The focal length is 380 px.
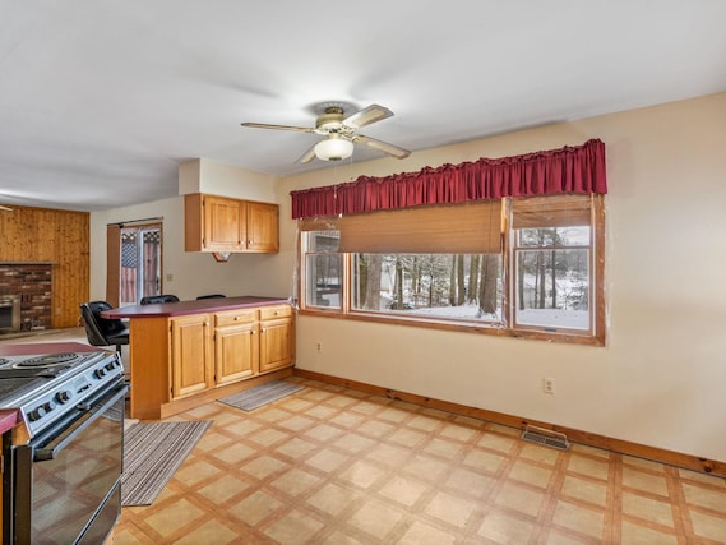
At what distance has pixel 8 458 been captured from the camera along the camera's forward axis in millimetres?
1174

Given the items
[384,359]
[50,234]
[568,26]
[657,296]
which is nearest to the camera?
[568,26]

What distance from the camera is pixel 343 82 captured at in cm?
225

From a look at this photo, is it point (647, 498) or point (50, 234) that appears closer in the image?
point (647, 498)

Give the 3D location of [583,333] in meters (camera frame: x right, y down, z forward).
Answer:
(1.66, 0.46, 2.83)

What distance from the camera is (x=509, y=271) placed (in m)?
3.13

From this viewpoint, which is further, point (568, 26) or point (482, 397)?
point (482, 397)

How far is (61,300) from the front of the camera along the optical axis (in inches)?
294

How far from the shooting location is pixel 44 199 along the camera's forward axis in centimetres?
632

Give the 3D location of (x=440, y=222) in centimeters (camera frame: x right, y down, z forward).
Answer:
(70, -45, 341)

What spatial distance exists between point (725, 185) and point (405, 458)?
2712 mm

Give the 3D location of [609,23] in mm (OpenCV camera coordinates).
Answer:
(1108, -1119, 1694)

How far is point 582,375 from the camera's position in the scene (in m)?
2.80

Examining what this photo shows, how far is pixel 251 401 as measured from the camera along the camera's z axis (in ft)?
12.3

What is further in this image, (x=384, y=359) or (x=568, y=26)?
(x=384, y=359)

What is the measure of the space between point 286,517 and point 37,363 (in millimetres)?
1396

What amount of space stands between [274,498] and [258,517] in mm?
176

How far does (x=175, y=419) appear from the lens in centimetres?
335

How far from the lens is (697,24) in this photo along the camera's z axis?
1685 millimetres

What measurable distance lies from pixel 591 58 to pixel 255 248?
3.61 m

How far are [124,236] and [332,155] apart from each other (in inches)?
245

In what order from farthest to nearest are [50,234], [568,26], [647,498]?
[50,234], [647,498], [568,26]

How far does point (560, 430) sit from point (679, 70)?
248 centimetres
